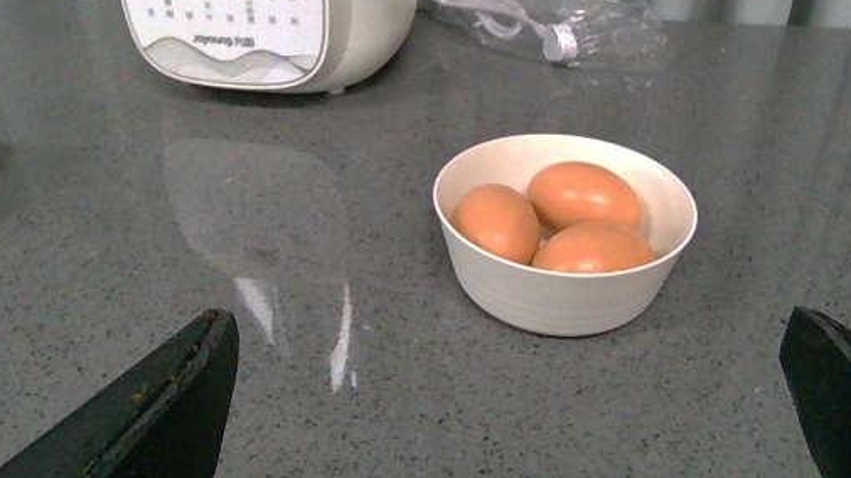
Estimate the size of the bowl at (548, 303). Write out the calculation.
Physical size ≈ 10.7 cm
Edge pixels: (444, 234), (691, 234)
Size in the image = 691 - 444 = 247 px
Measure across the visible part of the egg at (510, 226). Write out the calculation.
Physical size ≈ 4.3 cm
Edge pixels: (463, 198), (538, 243)
Size in the image = sqrt((538 - 463)^2 + (243 - 198)^2) = 87 px
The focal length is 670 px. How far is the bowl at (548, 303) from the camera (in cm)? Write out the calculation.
Depth = focal length * physical size / size in the image = 670 * 10.7 / 247 = 29.0 cm
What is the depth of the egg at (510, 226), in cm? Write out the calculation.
Depth = focal length * physical size / size in the image = 670 * 4.3 / 87 = 33.1 cm
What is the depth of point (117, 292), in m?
0.320
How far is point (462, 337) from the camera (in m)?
0.295
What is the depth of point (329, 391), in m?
0.268
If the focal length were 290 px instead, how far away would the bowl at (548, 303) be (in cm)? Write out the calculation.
Depth = focal length * physical size / size in the image = 290 * 10.7 / 247 = 12.6 cm
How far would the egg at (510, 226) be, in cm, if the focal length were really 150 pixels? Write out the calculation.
Depth = focal length * physical size / size in the image = 150 * 4.3 / 87 = 7.4 cm
